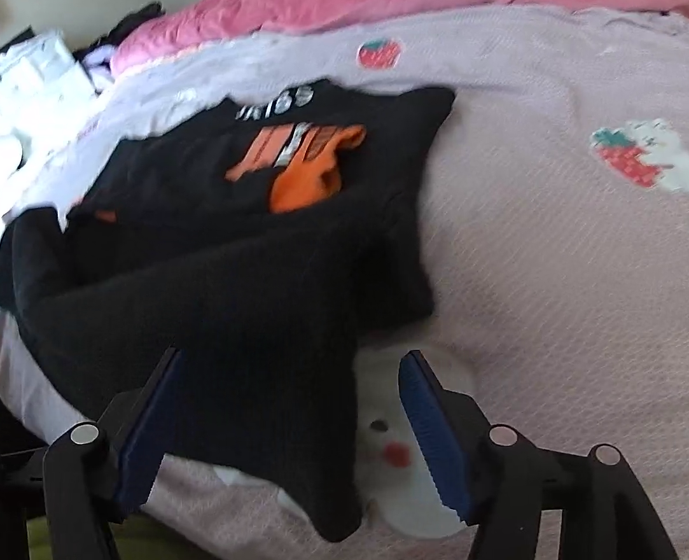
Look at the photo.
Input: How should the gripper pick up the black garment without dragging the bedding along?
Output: Pinch only a raised fold of the black fabric and lift it slowly straight up.
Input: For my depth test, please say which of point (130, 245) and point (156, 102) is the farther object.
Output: Of point (130, 245) and point (156, 102), the one farther from the camera is point (156, 102).
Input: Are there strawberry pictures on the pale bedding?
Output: Yes, there are.
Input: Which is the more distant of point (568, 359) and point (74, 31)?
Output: Measured from the camera, the farther of point (568, 359) and point (74, 31) is point (74, 31).
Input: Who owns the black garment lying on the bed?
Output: The photo doesn't show who owns it, so I can't tell.
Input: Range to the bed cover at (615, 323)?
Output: The bed cover at (615, 323) has a depth from the camera of 0.15 meters.
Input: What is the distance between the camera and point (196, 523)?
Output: The range from the camera to point (196, 523) is 0.16 meters.
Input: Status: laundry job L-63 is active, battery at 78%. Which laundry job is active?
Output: Job L-63.
